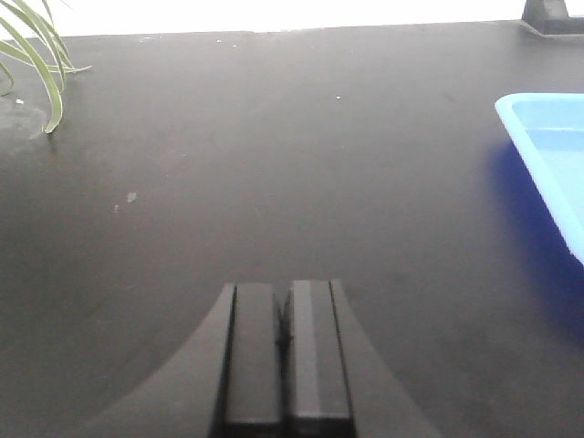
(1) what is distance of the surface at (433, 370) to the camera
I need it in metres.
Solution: 0.242 m
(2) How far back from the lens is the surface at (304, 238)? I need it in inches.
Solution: 13.1 in
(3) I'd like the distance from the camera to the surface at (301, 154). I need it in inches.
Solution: 16.9 in
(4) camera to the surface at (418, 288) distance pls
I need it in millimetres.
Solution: 289 mm
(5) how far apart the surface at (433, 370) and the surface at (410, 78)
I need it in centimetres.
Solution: 41.0 cm
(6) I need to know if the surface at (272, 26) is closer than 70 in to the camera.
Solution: yes
